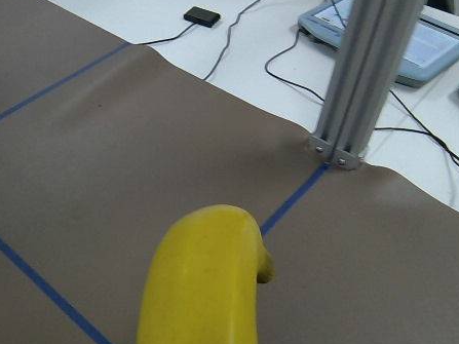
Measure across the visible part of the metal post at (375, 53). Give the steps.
Physical span ≈ 6.1 cm
Opposite edges: (343, 41), (399, 63)
Span in the image = √((399 − 343)² + (63 − 41)²) = 60 px
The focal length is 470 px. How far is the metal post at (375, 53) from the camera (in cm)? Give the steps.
Distance from the camera = focal length × physical span ÷ span in the image = 470 × 6.1 ÷ 60 = 47.8 cm
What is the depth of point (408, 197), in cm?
57.4
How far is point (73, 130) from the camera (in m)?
0.663
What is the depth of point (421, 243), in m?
0.531
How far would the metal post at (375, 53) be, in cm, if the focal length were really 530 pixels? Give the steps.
Distance from the camera = focal length × physical span ÷ span in the image = 530 × 6.1 ÷ 60 = 53.9 cm
